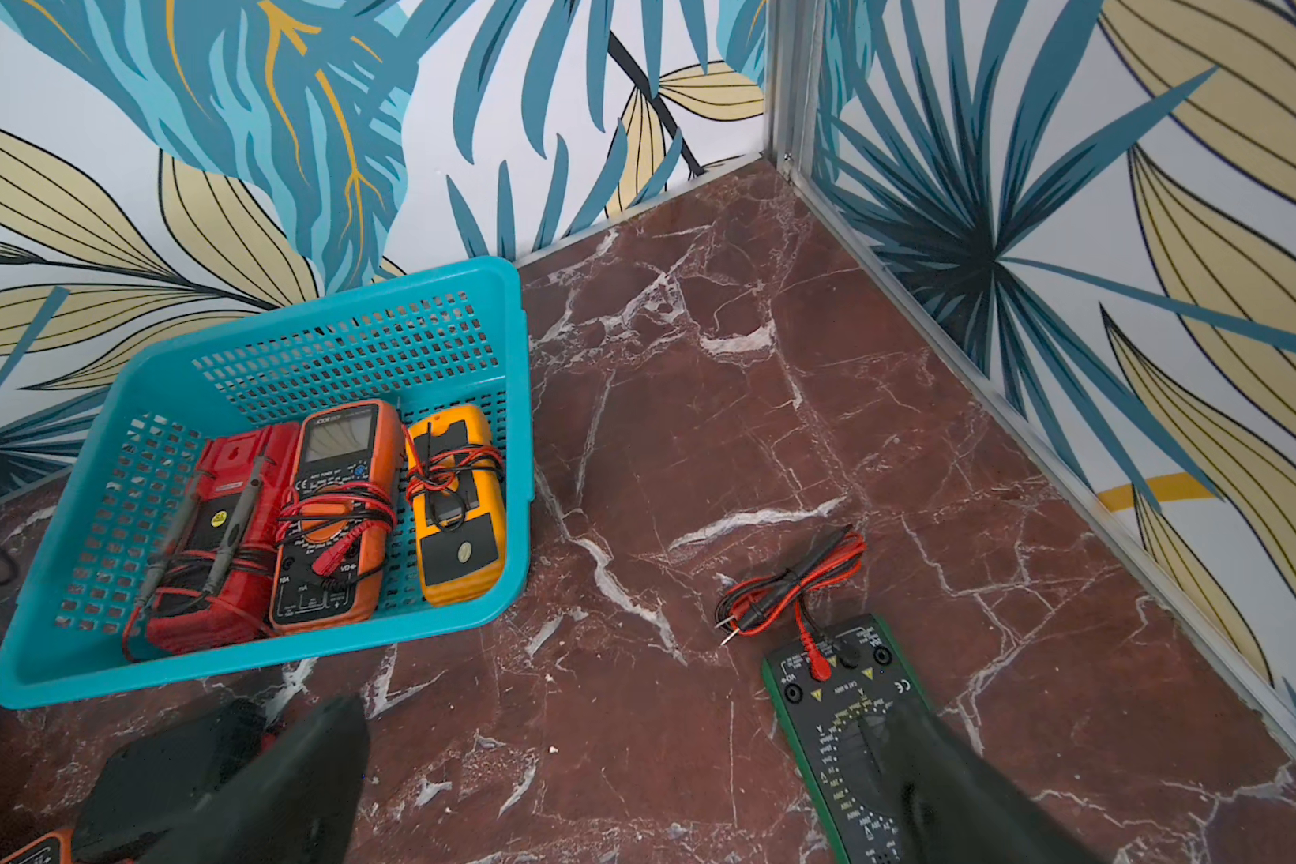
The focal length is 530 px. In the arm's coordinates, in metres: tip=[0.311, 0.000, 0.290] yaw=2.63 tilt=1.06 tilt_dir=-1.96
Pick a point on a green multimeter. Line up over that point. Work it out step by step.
Green multimeter: at (819, 711)
Spot straight below the gripper: (709, 774)
Offset right in the image ≈ 0.066 m
Offset up in the image ≈ 0.028 m
Image right, in the arm's axes = (cos(yaw), sin(yaw)) = (cos(2.63), sin(2.63)) = (-0.872, 0.490)
Image up, in the arm's axes = (-sin(yaw), cos(yaw)) = (-0.490, -0.872)
Move = offset right × image right + offset up × image up = 0.066 × (-0.872, 0.490) + 0.028 × (-0.490, -0.872) = (-0.071, 0.008) m
Goal = tip + move = (0.311, 0.000) + (-0.071, 0.008) = (0.240, 0.008) m
Distance to move = √((-0.071)² + 0.008²) = 0.071 m
Lined up already (within 0.02 m)? 0.071 ≥ 0.02, so no
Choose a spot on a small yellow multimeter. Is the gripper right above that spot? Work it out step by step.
Small yellow multimeter: at (456, 493)
Spot straight below the gripper: (709, 774)
Offset right in the image ≈ -0.171 m
Offset up in the image ≈ 0.164 m
Image right, in the arm's axes = (cos(yaw), sin(yaw)) = (cos(2.63), sin(2.63)) = (-0.872, 0.490)
Image up, in the arm's axes = (-sin(yaw), cos(yaw)) = (-0.490, -0.872)
Move = offset right × image right + offset up × image up = -0.171 × (-0.872, 0.490) + 0.164 × (-0.490, -0.872) = (0.069, -0.227) m
Goal = tip + move = (0.311, 0.000) + (0.069, -0.227) = (0.380, -0.227) m
Distance to move = √(0.069² + (-0.227)²) = 0.237 m
Lined up (within 0.02 m)? 0.237 ≥ 0.02, so no
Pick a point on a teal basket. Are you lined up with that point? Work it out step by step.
Teal basket: at (418, 342)
Spot straight below the gripper: (709, 774)
Offset right in the image ≈ -0.221 m
Offset up in the image ≈ 0.295 m
Image right, in the arm's axes = (cos(yaw), sin(yaw)) = (cos(2.63), sin(2.63)) = (-0.872, 0.490)
Image up, in the arm's axes = (-sin(yaw), cos(yaw)) = (-0.490, -0.872)
Move = offset right × image right + offset up × image up = -0.221 × (-0.872, 0.490) + 0.295 × (-0.490, -0.872) = (0.048, -0.366) m
Goal = tip + move = (0.311, 0.000) + (0.048, -0.366) = (0.359, -0.366) m
Distance to move = √(0.048² + (-0.366)²) = 0.369 m
Lined up (within 0.02 m)? 0.369 ≥ 0.02, so no
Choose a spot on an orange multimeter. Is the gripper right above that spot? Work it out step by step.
Orange multimeter: at (339, 510)
Spot straight below the gripper: (709, 774)
Offset right in the image ≈ -0.259 m
Offset up in the image ≈ 0.154 m
Image right, in the arm's axes = (cos(yaw), sin(yaw)) = (cos(2.63), sin(2.63)) = (-0.872, 0.490)
Image up, in the arm's axes = (-sin(yaw), cos(yaw)) = (-0.490, -0.872)
Move = offset right × image right + offset up × image up = -0.259 × (-0.872, 0.490) + 0.154 × (-0.490, -0.872) = (0.150, -0.261) m
Goal = tip + move = (0.311, 0.000) + (0.150, -0.261) = (0.461, -0.261) m
Distance to move = √(0.150² + (-0.261)²) = 0.301 m
Lined up (within 0.02 m)? 0.301 ≥ 0.02, so no
